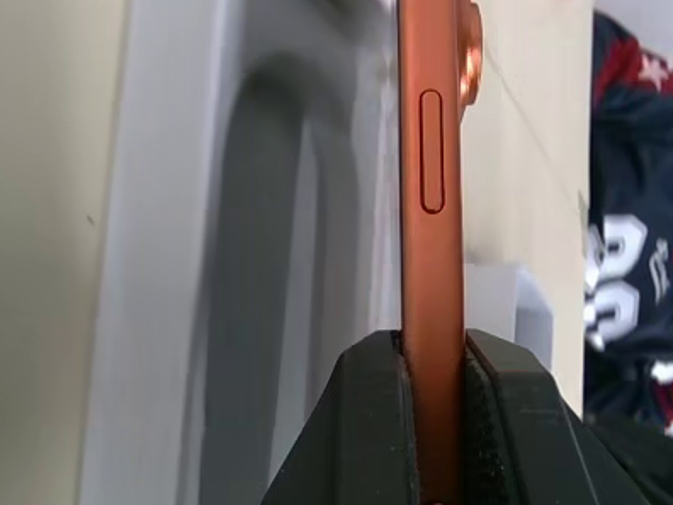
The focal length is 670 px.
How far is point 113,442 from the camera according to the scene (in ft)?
0.374

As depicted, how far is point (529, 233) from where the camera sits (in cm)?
43.2

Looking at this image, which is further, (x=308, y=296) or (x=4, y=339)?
(x=308, y=296)

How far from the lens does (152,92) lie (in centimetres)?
12.6

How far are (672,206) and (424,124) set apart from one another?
1.009 m

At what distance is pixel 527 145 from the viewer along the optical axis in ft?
1.406

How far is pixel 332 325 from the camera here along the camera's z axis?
188 mm

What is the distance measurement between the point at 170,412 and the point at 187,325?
1.6 centimetres

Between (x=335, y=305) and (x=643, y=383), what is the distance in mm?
1102

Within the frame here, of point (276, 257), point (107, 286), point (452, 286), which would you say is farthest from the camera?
point (276, 257)

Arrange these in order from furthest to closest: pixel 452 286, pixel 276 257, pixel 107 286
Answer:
pixel 276 257, pixel 107 286, pixel 452 286

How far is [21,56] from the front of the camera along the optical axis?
0.339ft

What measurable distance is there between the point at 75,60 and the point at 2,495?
0.226 feet

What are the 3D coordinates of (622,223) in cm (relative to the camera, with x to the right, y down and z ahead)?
(40.4, -4.1, 92.9)

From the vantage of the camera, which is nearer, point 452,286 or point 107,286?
point 452,286

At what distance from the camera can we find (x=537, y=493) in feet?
0.196

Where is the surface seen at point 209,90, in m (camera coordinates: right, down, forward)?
(-0.025, -0.032, 0.135)

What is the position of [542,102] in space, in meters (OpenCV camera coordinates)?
(0.148, -0.107, 0.481)

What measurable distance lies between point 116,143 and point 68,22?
2.1cm

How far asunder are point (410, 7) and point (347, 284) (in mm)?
109

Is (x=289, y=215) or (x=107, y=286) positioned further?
(x=289, y=215)

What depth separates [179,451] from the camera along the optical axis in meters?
0.123

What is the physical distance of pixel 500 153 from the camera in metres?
0.366
